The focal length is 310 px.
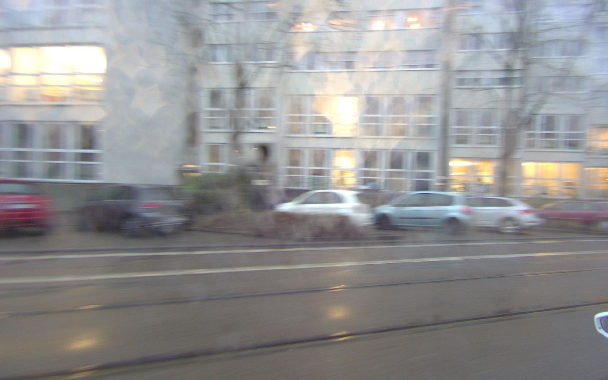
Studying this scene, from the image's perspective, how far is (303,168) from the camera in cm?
2301

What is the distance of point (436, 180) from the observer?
71.1ft

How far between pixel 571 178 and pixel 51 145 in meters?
36.7

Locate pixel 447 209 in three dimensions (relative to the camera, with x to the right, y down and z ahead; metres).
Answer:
(5.31, 0.69, 11.59)

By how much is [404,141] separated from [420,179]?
9.18 feet

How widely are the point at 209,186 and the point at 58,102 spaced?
868cm

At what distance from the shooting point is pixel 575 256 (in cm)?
751

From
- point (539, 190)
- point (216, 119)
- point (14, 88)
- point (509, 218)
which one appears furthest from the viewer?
point (539, 190)

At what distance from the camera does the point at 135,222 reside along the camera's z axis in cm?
849

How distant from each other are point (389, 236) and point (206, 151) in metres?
16.9

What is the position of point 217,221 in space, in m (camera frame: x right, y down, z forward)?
(-2.95, 1.03, 10.73)

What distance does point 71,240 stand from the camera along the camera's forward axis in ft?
24.2

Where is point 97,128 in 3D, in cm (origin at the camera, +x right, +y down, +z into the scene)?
(-1017, -292, 1550)

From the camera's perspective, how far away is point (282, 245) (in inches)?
359

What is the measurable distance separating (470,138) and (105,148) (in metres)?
25.3

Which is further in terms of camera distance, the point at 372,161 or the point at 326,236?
the point at 372,161

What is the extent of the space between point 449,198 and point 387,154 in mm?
12968

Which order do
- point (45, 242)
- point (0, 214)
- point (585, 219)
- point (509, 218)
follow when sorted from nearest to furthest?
1. point (45, 242)
2. point (0, 214)
3. point (509, 218)
4. point (585, 219)

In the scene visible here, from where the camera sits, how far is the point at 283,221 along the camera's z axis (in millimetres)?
9518

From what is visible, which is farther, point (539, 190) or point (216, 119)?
point (539, 190)

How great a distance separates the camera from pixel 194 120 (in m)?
25.4

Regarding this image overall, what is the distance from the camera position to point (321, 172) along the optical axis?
2528 cm

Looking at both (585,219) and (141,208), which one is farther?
(585,219)
